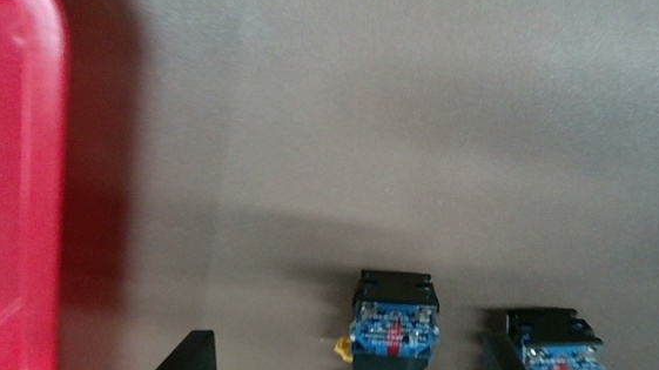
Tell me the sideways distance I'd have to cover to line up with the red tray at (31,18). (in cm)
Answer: left 10.4 cm
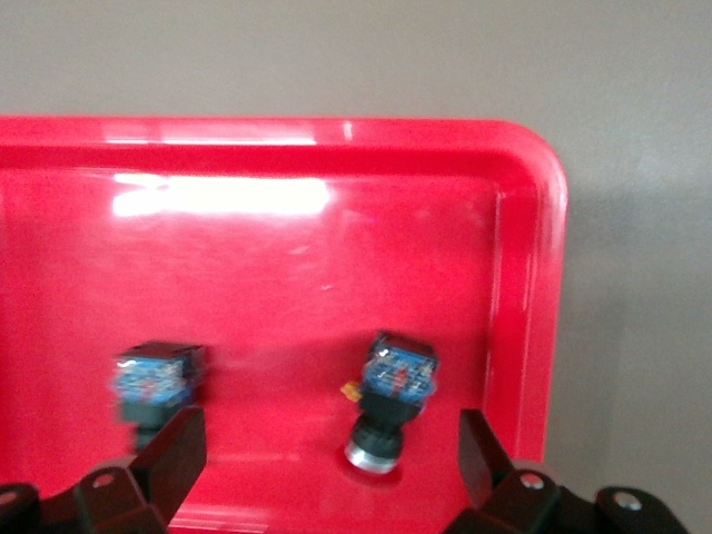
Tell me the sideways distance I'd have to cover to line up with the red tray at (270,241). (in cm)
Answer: left 3.9 cm
